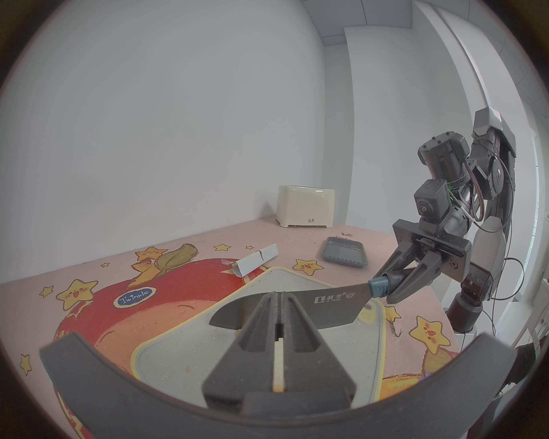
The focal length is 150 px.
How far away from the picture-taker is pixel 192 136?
350 mm

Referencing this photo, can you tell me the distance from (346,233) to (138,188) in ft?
2.16

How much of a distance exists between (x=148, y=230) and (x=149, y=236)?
0.02 metres

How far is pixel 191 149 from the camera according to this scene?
1.175 feet

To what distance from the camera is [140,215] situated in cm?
27.3

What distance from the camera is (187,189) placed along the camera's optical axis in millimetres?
373

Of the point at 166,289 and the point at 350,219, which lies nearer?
the point at 166,289

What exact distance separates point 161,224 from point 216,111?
14.90 inches

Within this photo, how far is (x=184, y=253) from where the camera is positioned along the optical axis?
0.29 m

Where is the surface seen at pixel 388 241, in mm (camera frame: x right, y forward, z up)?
(423, 473, -84)

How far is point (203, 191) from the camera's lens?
1.370ft

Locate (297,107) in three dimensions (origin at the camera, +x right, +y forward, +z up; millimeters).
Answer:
(142, 801, 698)

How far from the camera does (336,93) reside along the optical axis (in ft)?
3.77

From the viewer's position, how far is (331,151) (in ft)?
4.31

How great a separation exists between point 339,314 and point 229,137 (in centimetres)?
54.4

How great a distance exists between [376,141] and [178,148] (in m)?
1.41

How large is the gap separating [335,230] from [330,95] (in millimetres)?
1473

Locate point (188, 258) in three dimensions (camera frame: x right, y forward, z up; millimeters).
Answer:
(-178, 278, -82)

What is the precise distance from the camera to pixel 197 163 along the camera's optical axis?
382 mm

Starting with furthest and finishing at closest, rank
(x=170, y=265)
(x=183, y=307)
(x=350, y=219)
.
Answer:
1. (x=350, y=219)
2. (x=170, y=265)
3. (x=183, y=307)

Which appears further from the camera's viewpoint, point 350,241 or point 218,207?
point 218,207

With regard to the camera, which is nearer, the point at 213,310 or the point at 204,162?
the point at 213,310

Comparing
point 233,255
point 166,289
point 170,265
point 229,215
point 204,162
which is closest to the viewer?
point 166,289
